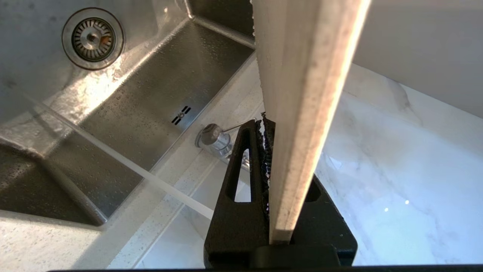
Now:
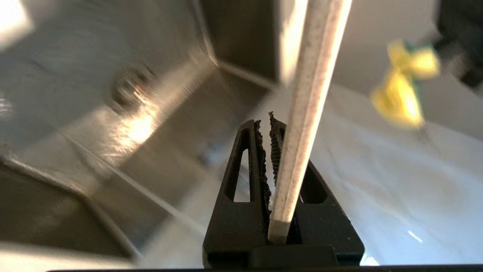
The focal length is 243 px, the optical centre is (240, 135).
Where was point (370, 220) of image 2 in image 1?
[347, 186]
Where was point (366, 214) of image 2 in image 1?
[343, 179]
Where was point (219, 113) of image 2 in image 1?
[195, 73]
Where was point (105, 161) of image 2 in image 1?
[66, 121]
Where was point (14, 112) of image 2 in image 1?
out of view
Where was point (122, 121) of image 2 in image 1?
[85, 77]
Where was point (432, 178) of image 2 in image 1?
[407, 145]
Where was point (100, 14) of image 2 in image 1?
out of view
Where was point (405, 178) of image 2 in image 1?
[382, 145]
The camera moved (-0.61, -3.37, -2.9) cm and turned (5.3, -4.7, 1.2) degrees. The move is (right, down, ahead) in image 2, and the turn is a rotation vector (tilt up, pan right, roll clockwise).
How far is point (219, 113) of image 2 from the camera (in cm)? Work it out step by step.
Same point in image 1: (195, 73)
Lens distortion: small
With the camera's turn undone = (195, 73) rotated by (-5.3, 4.7, -1.2) degrees = (215, 98)
Shift in y = 98 - 113 = -15 px
Pixels from centre = 98 - 135 = -37 px
Depth = (focal length * move down - pixels from centre * move ahead) / shift = (243 * (-3.37) - (-37) * (-2.9)) / (-15) = (-818.91 - 107.3) / (-15) = -926.21 / (-15) = 61.7 cm
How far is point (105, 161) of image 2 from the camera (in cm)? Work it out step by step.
Same point in image 1: (66, 121)
Lens distortion: small
With the camera's turn undone = (66, 121) rotated by (-5.3, 4.7, -1.2) degrees = (95, 147)
Shift in y = 147 - 161 = -14 px
Pixels from centre = 147 - 135 = 12 px
Depth = (focal length * move down - pixels from centre * move ahead) / shift = (243 * (-3.37) - 12 * (-2.9)) / (-14) = (-818.91 - (-34.8)) / (-14) = -784.11 / (-14) = 56.0 cm
